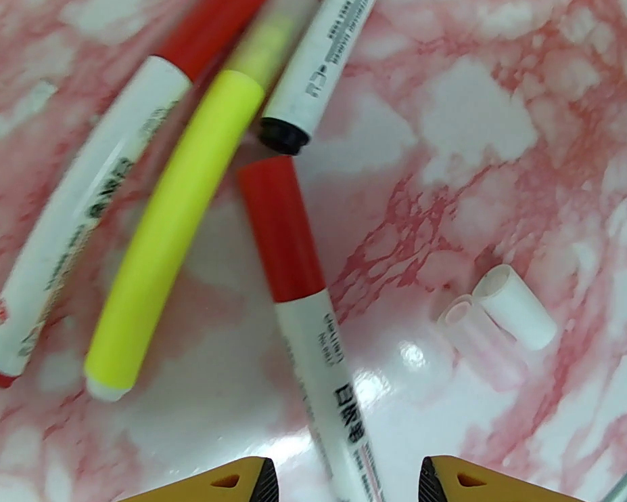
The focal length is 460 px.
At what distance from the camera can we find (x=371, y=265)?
0.141 meters

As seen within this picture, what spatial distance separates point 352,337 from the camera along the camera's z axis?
141mm

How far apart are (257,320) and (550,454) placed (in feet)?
0.451

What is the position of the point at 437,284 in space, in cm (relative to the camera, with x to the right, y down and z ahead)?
(4.1, 1.1, 14.7)

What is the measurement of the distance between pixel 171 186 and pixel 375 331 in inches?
2.97

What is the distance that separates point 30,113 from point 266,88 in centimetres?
7.7

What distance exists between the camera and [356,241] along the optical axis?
140 millimetres

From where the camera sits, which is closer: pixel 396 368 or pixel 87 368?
pixel 87 368

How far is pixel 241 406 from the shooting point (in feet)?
0.438

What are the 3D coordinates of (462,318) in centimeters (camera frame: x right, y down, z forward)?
(5.0, 2.3, 14.7)

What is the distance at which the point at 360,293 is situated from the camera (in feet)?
0.462

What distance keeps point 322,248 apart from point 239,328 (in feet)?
0.113

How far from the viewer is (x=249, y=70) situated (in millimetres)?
120

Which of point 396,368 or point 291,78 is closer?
point 291,78

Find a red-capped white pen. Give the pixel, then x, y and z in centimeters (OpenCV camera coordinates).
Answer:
[86,220], at (-6.1, -0.8, 11.1)

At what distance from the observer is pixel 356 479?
0.126 metres

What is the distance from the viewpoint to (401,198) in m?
0.143

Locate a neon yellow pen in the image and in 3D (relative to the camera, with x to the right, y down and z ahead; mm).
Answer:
(181, 226), at (-35, -6, 119)

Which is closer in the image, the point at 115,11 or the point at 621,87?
the point at 115,11

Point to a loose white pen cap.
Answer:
(516, 316)
